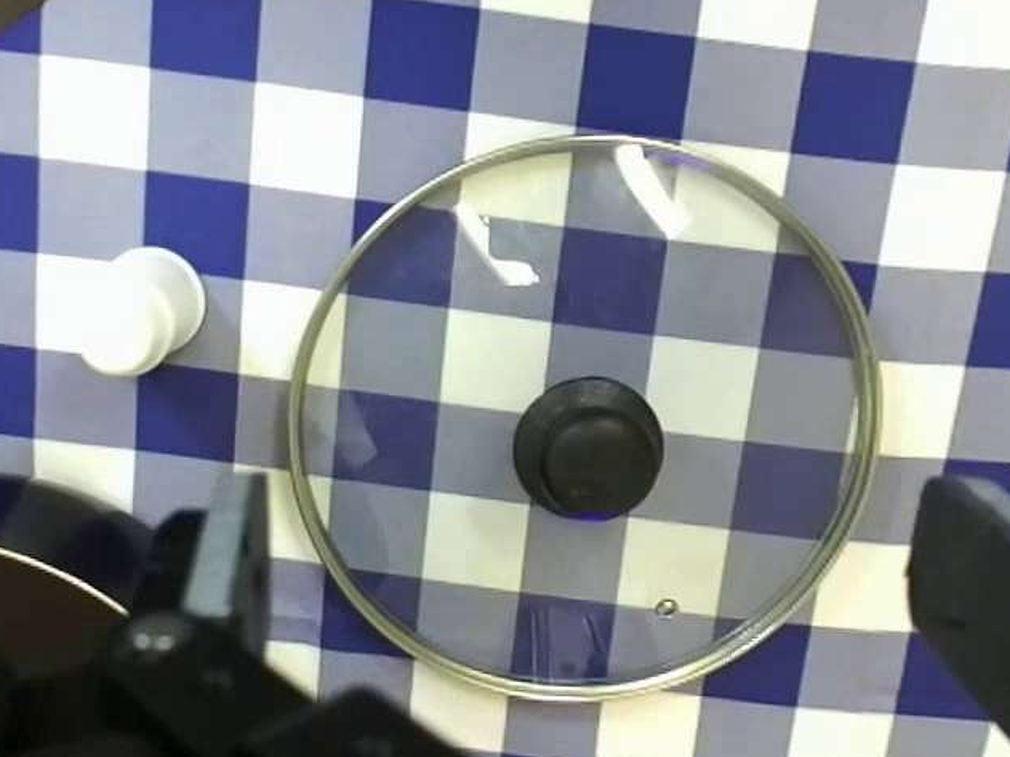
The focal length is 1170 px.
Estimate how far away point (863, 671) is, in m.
0.529
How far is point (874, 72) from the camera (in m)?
0.466
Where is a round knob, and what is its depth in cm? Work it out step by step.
Pixel: (588, 436)
Edges: (514, 448), (663, 448)
Size in pixels = 663 - 514 = 149 px
True size ≈ 5.8 cm
Distance = focal length * true size / size in pixels = 1170 * 5.8 / 149 = 45.5 cm
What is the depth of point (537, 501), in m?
0.476
